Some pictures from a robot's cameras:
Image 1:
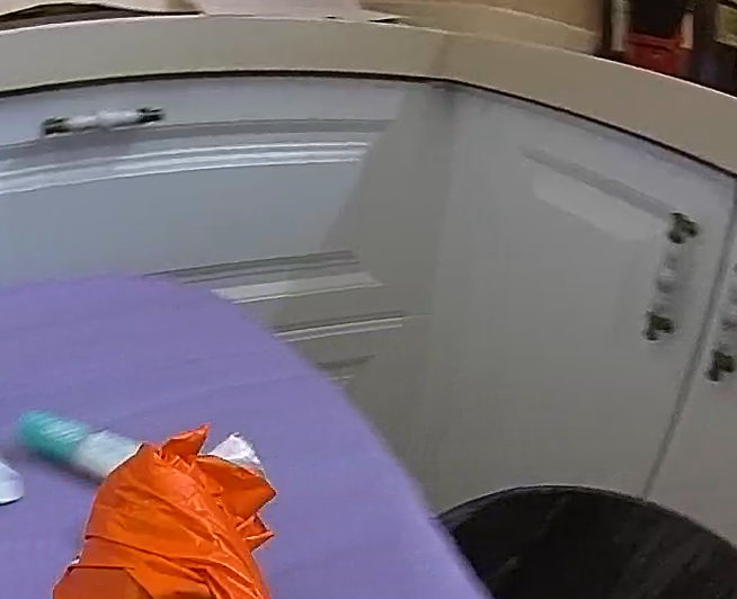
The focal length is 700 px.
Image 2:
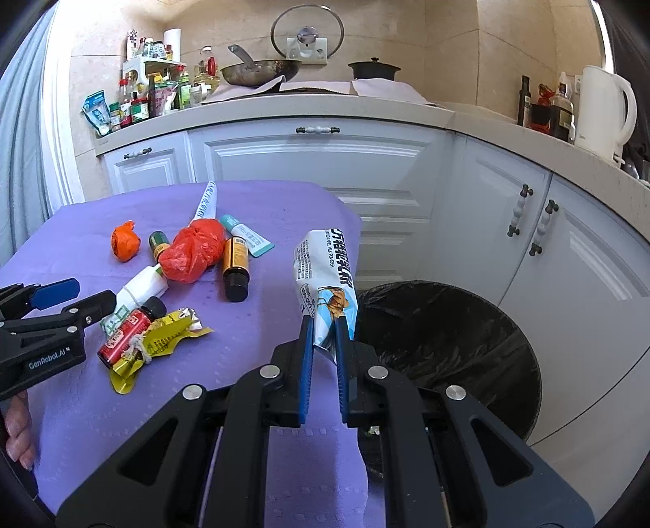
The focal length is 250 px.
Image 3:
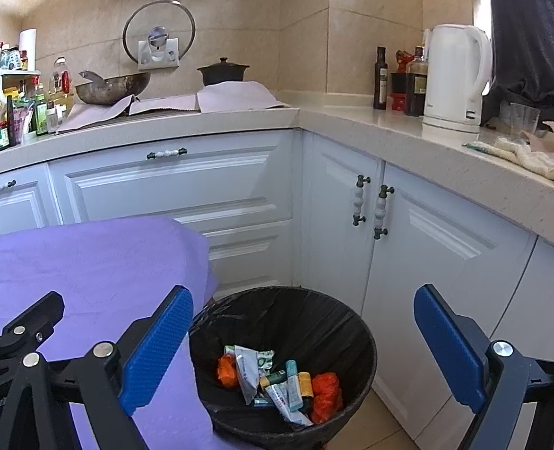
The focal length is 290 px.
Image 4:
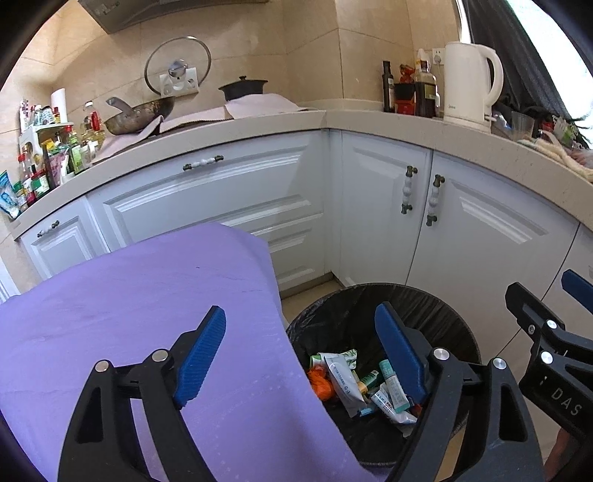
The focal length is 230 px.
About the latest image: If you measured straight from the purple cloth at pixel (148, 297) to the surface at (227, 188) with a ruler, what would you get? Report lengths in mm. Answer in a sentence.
The distance is about 467 millimeters.
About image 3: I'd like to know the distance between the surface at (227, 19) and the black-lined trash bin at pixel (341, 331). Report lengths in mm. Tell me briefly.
Roughly 1315 millimeters.
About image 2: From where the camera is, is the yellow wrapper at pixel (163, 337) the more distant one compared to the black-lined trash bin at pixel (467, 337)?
nope
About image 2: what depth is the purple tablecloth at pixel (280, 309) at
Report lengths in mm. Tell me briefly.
Roughly 185 millimeters from the viewpoint.
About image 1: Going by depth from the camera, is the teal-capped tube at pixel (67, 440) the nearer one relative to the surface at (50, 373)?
yep
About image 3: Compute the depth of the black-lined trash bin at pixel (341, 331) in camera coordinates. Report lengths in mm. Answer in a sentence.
The black-lined trash bin at pixel (341, 331) sits about 411 millimeters away.
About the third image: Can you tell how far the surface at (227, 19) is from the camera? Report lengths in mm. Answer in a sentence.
The camera is 1073 millimeters from the surface at (227, 19).
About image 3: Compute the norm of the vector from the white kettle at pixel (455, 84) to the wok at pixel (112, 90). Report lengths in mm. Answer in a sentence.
It's about 997 millimeters.
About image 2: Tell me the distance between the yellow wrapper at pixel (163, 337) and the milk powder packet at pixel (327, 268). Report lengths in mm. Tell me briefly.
Just about 121 millimeters.
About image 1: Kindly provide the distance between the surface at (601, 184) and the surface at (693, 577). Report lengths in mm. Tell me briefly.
Around 394 millimeters, point to point.
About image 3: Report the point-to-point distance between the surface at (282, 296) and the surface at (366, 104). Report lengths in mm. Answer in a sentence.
I get 796 millimeters.
